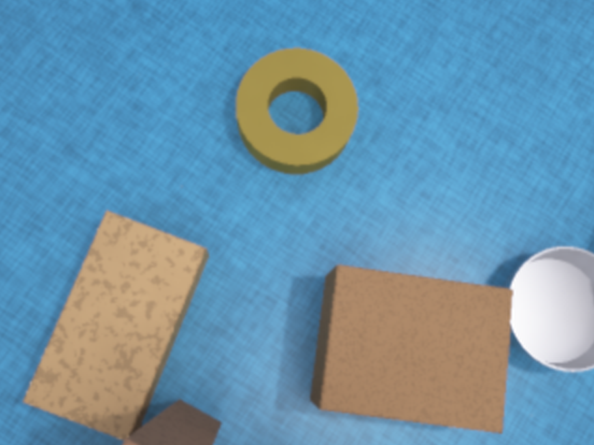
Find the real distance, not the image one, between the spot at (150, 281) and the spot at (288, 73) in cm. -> around 13.3 cm
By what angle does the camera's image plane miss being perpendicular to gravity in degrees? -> around 12 deg
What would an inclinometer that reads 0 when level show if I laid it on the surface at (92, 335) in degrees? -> around 0 deg
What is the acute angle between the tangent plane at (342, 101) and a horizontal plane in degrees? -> around 0 deg
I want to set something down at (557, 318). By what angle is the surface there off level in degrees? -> around 0 deg
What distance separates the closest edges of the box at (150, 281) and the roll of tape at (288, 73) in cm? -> around 5.9 cm
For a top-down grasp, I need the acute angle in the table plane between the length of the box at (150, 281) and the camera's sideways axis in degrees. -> around 69 deg
